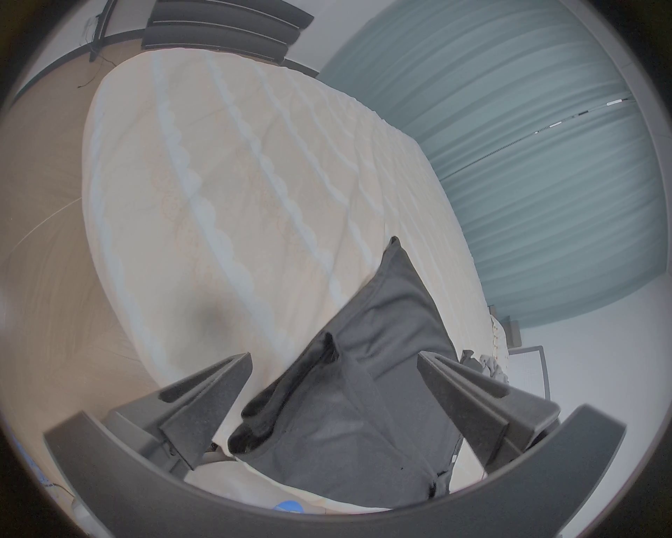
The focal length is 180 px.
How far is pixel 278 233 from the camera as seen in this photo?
0.152 metres

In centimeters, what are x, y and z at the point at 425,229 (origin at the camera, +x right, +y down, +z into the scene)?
(23.5, -10.5, 43.8)

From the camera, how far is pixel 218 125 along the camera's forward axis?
0.131 meters

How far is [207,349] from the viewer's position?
0.314ft

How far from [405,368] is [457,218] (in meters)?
1.517

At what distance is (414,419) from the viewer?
0.669ft

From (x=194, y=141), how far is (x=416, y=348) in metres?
0.356

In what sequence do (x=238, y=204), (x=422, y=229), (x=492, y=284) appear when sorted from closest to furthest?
(x=238, y=204)
(x=422, y=229)
(x=492, y=284)

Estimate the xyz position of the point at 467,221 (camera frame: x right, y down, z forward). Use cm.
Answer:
(107.9, -38.9, 125.9)

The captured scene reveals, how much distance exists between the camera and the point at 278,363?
0.406ft

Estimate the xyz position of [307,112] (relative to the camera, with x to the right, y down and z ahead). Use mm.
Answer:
(-45, -257, 238)

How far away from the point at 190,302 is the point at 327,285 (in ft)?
0.374

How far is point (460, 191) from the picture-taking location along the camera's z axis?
1173 millimetres

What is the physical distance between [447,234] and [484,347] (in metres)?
0.639

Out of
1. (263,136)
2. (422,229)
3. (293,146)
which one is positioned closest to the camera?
(263,136)

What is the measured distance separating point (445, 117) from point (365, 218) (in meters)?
1.485

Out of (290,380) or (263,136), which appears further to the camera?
(263,136)

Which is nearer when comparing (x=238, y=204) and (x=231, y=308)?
(x=231, y=308)

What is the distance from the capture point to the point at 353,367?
0.517ft

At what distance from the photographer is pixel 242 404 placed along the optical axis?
0.099 m

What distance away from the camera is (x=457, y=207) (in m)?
1.246

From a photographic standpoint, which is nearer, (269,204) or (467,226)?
(269,204)

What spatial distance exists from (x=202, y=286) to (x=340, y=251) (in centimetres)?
13.6
